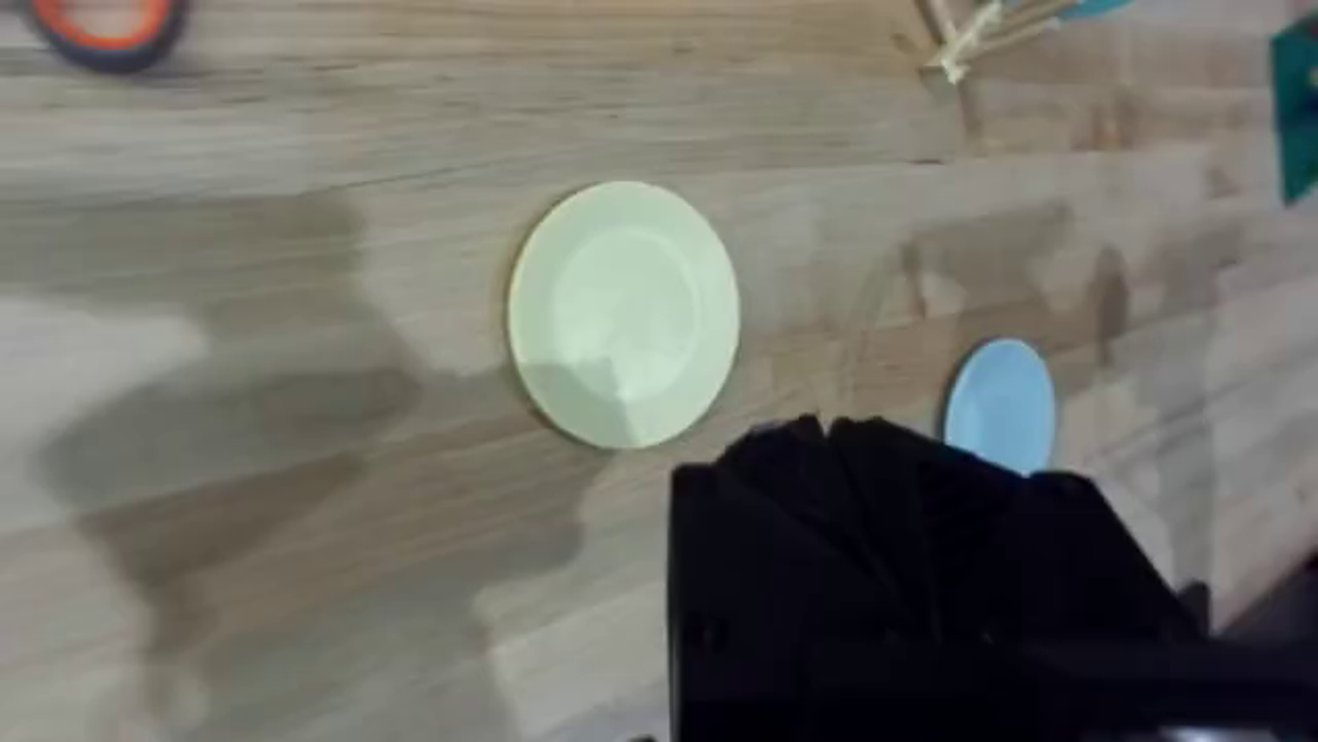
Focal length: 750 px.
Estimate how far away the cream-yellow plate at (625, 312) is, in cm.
32.7
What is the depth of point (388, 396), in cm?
27.8
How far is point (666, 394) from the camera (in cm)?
34.1
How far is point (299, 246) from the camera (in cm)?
26.0
